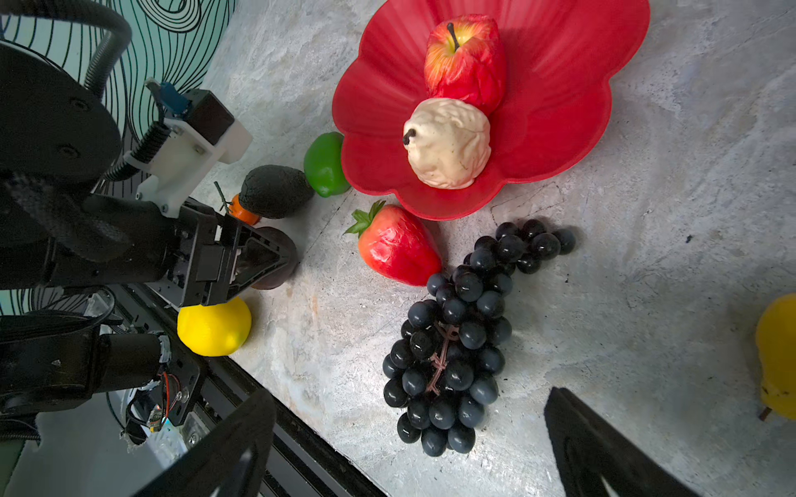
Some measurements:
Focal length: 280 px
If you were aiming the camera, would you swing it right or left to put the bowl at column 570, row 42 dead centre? Right
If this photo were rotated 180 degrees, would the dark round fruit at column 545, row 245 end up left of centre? Yes
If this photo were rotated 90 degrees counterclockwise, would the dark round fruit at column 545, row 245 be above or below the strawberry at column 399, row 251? Above
